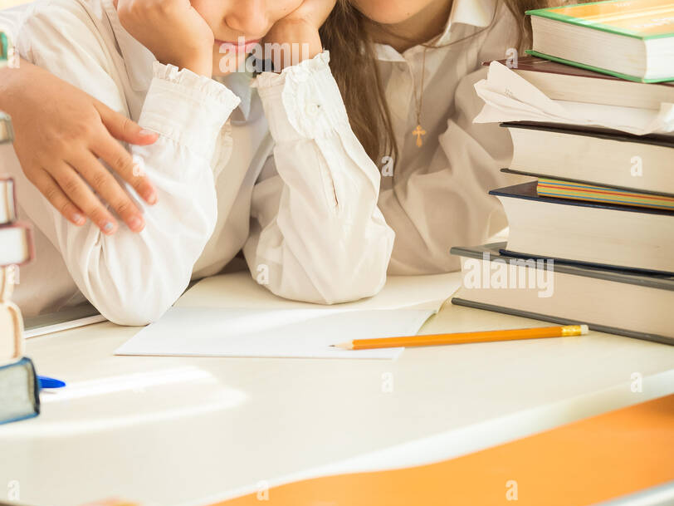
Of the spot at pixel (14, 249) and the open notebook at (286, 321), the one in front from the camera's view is the spot at pixel (14, 249).
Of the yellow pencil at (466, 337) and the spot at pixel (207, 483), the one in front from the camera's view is the spot at pixel (207, 483).
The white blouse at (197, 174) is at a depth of 123.0 cm.
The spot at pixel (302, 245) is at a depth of 125.8 cm.
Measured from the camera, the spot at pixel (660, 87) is 113.0 cm away.
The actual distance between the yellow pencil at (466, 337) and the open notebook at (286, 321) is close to 13.1 cm.
